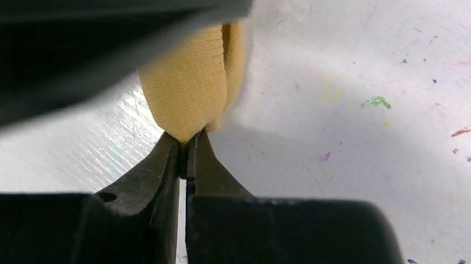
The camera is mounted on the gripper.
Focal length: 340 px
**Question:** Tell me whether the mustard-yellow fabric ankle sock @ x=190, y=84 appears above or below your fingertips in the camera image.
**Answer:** Above.

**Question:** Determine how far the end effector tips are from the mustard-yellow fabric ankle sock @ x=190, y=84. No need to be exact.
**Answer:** About 0.03 metres.

